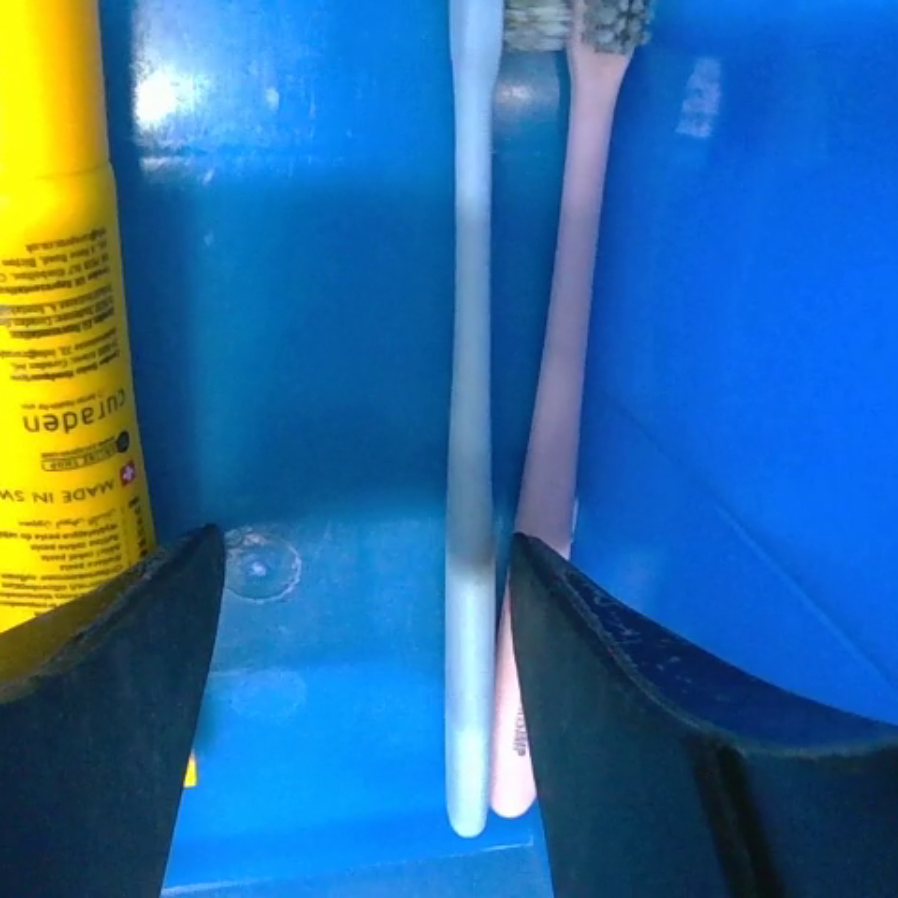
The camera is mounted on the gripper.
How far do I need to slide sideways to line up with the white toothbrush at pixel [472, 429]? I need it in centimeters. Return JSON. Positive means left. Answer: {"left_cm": -2.0}
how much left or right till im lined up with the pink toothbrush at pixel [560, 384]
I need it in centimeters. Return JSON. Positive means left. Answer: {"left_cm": -3.5}
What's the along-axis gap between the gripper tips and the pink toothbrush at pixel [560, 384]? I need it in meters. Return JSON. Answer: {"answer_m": 0.022}
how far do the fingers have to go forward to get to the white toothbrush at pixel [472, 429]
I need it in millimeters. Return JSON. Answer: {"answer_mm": 14}
